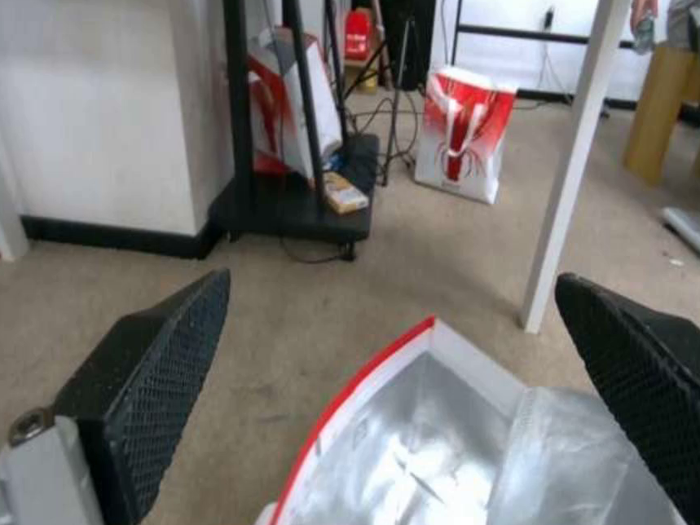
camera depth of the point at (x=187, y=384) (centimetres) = 8.9
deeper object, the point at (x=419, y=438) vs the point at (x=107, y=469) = point at (x=419, y=438)
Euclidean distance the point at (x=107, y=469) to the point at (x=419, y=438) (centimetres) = 36.6
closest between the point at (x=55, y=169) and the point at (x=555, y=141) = point at (x=55, y=169)
